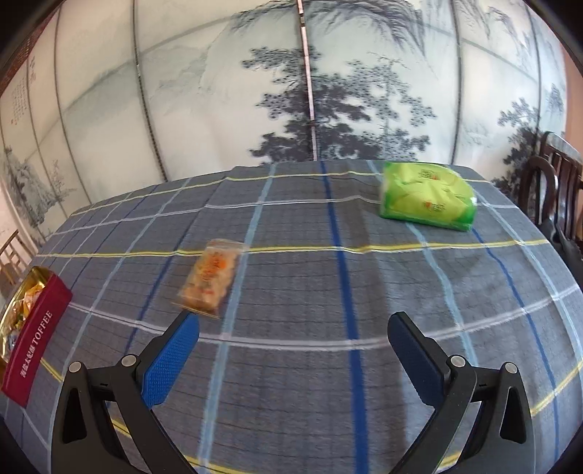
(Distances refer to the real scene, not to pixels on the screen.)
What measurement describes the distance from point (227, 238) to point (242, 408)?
204 mm

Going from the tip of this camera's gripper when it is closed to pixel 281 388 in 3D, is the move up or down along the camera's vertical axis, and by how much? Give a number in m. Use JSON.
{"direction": "down", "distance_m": 0.065}

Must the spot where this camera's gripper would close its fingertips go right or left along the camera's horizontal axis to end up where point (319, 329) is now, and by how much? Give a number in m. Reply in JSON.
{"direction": "right", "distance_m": 0.021}

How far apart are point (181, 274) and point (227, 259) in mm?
64

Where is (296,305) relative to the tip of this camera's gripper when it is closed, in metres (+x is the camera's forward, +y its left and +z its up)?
(0.065, -0.002, -0.015)

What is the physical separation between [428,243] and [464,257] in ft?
0.166

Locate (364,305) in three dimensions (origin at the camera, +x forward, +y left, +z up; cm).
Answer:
(18.4, -6.2, -5.1)

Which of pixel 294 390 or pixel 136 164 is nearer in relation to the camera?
pixel 294 390

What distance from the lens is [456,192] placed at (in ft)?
0.762

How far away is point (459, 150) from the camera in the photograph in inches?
22.27

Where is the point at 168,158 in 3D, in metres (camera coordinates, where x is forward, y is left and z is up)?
(0.604, 0.401, 0.286)

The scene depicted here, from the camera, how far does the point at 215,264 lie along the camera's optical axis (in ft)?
0.722

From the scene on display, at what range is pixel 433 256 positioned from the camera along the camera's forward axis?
21.4 cm

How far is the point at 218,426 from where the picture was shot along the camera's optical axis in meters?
0.114

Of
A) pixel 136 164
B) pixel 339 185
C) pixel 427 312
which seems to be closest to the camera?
pixel 427 312

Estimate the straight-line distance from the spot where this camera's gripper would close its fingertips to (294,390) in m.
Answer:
0.066

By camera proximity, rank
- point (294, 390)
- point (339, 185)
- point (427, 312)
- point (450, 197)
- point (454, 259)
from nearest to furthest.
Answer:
point (294, 390), point (427, 312), point (454, 259), point (450, 197), point (339, 185)

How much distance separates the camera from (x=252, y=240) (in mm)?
270

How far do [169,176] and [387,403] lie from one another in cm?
79.5

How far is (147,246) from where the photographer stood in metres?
0.289

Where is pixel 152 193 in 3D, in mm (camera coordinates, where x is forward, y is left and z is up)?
(457, 340, 130)

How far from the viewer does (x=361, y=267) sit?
0.215 metres

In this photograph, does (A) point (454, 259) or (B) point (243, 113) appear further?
(B) point (243, 113)

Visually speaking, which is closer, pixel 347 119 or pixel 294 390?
pixel 294 390

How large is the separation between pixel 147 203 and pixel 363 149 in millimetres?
580

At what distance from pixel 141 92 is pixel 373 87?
2.246 ft

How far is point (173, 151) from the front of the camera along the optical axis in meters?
0.590
